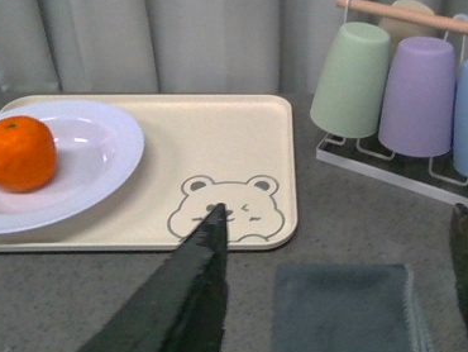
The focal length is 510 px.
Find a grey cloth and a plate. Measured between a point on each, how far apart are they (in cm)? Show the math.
Grey cloth: pixel (351, 331), depth ≈ 39.7 cm
Plate: pixel (100, 141), depth ≈ 62.0 cm
Offset across the image ≈ 31.1 cm
Depth offset = 62.0 - 39.7 = 22.3 cm
Straight-line distance = √(offset across the image² + depth offset²) = √(31.1² + 22.3²) = 38.3 cm
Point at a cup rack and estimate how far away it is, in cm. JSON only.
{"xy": [434, 179], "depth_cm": 56.7}
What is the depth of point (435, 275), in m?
0.458
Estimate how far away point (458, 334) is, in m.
0.403
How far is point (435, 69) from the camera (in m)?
0.488
